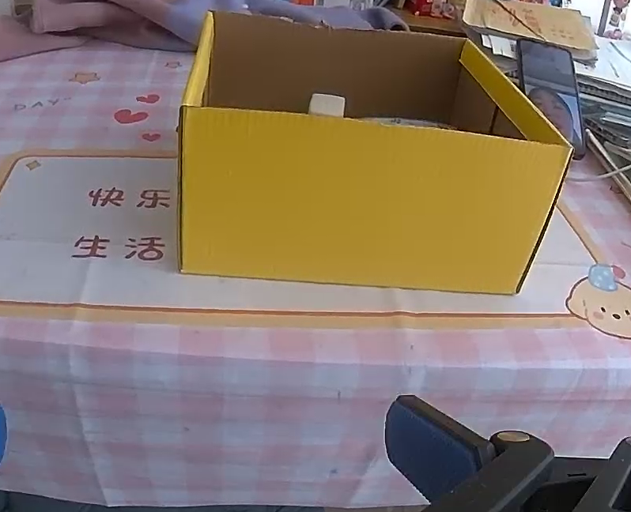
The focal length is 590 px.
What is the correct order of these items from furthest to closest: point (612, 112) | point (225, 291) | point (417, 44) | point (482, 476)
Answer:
point (612, 112)
point (417, 44)
point (225, 291)
point (482, 476)

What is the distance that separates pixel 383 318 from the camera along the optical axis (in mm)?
373

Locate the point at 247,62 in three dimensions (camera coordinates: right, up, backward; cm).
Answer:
(-5.5, 17.0, -50.0)

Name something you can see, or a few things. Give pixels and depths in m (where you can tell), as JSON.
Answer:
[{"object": "yellow box", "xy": [364, 201], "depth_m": 0.350}, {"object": "pale block", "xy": [328, 104]}]

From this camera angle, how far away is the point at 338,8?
75.5 centimetres

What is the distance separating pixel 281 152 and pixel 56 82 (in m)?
0.407

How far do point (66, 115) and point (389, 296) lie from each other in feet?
1.209

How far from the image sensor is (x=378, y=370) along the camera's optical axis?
13.58 inches

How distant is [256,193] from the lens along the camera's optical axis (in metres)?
0.340

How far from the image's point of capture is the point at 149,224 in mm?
413

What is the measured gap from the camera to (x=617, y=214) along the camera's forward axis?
542 mm

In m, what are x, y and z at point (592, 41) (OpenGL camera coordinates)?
(0.370, 0.270, -0.670)

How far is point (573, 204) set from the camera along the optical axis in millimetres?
537

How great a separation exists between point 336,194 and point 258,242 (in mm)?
58

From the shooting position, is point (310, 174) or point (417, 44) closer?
point (310, 174)

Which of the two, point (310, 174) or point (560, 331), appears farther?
point (560, 331)

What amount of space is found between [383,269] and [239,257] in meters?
0.094

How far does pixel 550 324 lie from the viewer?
39.5 cm
